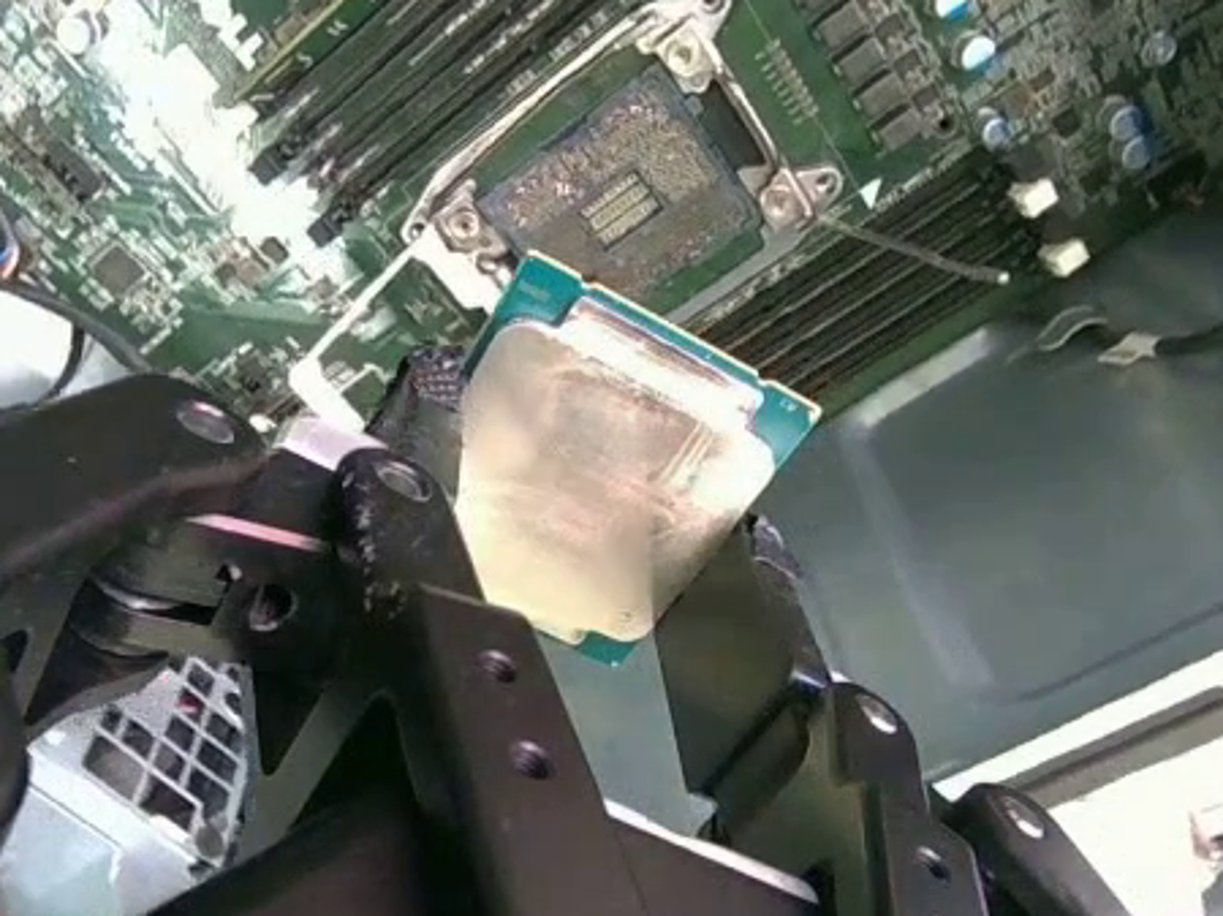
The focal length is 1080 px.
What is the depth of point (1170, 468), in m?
0.236
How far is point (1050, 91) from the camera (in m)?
0.270
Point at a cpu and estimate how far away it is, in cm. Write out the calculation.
Location: (601, 482)
Opposite edges: (460, 394), (720, 540)
Size in pixels = sqrt((720 - 460)**2 + (540 - 394)**2) = 298 px
Actual size ~ 4.2 cm
Distance from the camera = focal length * actual size / size in pixels = 1080 * 4.2 / 298 = 15.2 cm
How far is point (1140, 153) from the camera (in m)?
0.272
